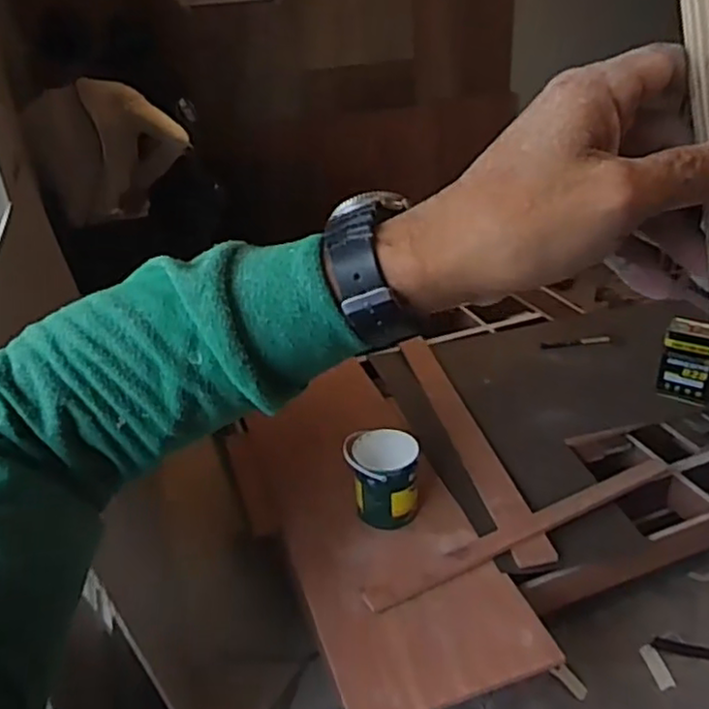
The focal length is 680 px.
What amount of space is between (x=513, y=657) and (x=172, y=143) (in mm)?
1924

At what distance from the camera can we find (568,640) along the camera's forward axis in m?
1.99

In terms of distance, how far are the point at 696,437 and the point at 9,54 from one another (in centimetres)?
272.0

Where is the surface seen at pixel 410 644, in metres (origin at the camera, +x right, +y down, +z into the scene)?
(0.121, 0.629, 1.472)

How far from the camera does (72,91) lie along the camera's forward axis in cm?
226.5

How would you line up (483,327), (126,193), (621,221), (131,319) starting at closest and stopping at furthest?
(621,221)
(131,319)
(126,193)
(483,327)

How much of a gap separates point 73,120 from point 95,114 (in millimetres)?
76

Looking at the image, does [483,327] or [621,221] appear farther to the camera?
[483,327]

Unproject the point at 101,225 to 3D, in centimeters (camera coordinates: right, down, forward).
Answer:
(-92.5, -47.2, 248.0)

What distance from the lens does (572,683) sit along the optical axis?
66.28 inches

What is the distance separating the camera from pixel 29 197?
194.5cm

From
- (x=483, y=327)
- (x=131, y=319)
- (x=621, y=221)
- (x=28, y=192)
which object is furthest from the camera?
(x=483, y=327)

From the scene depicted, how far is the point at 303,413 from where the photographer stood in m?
2.06

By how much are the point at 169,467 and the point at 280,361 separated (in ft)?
7.32

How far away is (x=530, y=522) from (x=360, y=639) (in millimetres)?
531

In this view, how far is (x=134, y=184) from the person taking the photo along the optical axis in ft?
8.11

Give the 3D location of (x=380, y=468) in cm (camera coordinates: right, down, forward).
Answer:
(6.4, 28.2, 168.3)

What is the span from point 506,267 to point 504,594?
1.45m

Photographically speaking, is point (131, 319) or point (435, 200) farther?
point (131, 319)

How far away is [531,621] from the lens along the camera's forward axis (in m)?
1.49

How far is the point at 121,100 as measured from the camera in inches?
90.76

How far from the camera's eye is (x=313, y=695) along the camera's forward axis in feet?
5.65

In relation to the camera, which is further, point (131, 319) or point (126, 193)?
point (126, 193)
